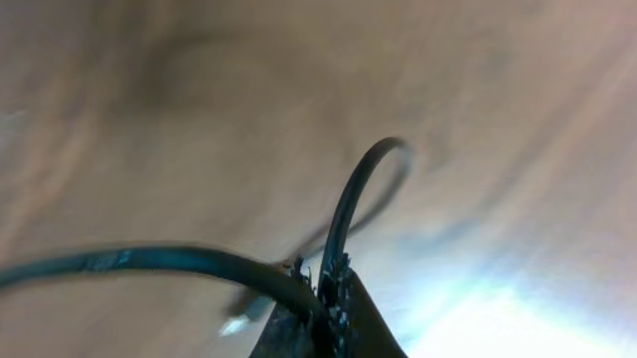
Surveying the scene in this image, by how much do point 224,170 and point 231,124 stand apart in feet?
0.088

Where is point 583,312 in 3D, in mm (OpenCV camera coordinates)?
(162, 81, 252)

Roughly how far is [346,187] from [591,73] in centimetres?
16.9

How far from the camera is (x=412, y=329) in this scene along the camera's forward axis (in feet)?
0.805

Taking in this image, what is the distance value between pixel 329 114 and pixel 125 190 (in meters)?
0.126

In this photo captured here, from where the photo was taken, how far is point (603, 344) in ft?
0.832

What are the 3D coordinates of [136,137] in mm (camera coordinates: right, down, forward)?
(-106, -24, 234)

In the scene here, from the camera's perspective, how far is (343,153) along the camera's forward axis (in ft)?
0.791

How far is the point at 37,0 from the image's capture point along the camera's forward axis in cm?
22.8

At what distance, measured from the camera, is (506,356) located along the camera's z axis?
0.250 meters

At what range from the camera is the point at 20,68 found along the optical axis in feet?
0.750

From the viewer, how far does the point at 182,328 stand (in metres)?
0.237

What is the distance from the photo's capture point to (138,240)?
23.5 cm

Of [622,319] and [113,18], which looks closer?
[113,18]

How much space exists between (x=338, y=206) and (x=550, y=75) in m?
0.154

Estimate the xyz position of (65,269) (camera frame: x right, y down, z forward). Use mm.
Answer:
(-144, 52, 232)

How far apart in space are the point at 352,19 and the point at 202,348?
212mm

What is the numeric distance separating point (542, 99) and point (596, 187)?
0.064 metres

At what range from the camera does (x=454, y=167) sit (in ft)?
0.805
